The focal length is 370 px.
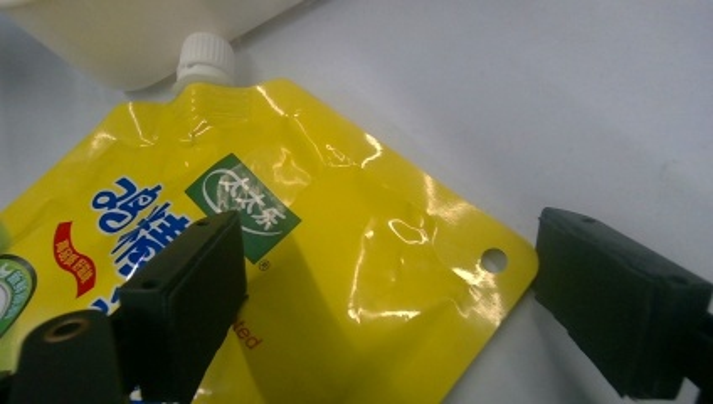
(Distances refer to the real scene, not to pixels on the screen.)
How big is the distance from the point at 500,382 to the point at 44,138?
204 millimetres

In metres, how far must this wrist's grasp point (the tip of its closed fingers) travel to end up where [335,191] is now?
0.02

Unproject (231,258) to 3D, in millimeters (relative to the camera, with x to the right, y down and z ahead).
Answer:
(-27, 12, 79)

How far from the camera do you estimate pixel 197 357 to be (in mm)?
64

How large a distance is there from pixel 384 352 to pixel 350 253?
1.09 inches

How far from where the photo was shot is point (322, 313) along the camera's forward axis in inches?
3.78

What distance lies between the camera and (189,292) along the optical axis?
0.204 ft

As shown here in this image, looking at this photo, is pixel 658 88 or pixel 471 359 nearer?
pixel 471 359

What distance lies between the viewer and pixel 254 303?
0.319 ft

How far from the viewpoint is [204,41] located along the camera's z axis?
0.451 ft

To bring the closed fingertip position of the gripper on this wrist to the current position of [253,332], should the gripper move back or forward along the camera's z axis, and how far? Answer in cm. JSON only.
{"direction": "back", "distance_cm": 1.9}

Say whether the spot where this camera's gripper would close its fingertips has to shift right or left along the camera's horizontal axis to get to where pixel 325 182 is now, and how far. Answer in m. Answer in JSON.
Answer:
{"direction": "left", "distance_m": 0.018}

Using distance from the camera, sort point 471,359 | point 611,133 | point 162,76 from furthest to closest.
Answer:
1. point 162,76
2. point 611,133
3. point 471,359

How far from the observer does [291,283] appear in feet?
0.33

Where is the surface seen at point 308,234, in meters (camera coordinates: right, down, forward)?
(-0.014, 0.010, 0.107)

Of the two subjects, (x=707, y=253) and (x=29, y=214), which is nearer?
(x=707, y=253)

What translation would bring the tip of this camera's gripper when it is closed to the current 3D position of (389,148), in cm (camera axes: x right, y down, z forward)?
(0.2, -2.4, 0.6)

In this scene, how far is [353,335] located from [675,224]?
0.09 metres

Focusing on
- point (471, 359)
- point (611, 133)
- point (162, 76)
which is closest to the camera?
point (471, 359)

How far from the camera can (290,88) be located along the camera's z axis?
5.17 inches

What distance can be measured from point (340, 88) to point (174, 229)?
79 mm

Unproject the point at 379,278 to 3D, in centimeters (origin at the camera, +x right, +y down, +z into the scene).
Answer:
(0.6, 2.1, 10.0)

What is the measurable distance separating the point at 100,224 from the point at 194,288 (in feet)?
0.26

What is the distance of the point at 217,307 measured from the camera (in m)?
0.07

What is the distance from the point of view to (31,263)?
4.53 inches
